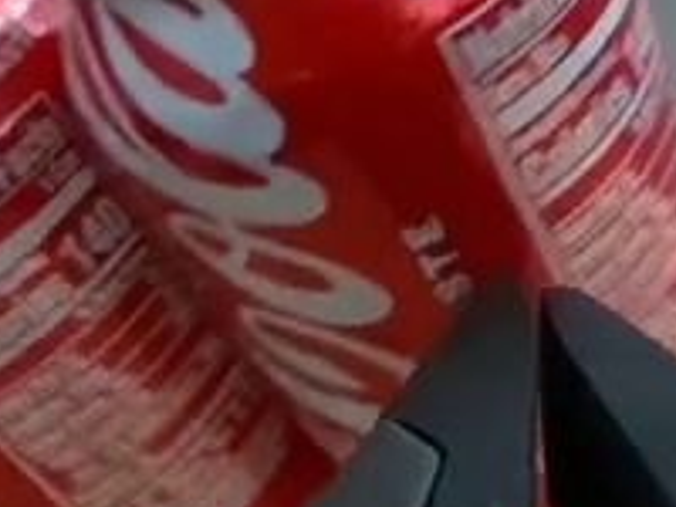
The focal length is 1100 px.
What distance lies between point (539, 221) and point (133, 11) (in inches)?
1.85

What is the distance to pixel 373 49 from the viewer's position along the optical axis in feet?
0.337

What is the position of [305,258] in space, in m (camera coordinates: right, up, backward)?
(-0.003, 0.000, -0.118)

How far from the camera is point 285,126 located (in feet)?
0.353

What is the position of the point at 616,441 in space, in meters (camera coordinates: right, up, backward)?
(0.019, -0.013, -0.075)

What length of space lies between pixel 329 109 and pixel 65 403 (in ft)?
0.177

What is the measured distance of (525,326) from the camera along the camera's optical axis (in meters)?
0.093

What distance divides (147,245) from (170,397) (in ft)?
0.066

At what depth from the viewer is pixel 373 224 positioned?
113 mm

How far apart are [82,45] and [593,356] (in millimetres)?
65

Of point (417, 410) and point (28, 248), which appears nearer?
point (417, 410)

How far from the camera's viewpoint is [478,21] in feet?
0.338

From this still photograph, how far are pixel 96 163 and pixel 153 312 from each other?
0.067 ft

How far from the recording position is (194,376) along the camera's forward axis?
0.148 m

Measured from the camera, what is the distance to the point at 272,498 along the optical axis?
16.1 cm

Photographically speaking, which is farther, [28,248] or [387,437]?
[28,248]

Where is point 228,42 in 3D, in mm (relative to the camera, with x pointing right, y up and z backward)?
(-10, 21, -106)

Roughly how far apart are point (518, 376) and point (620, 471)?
11 millimetres

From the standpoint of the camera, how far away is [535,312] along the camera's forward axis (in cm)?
9.7

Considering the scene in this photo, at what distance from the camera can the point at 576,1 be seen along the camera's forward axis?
0.108 metres
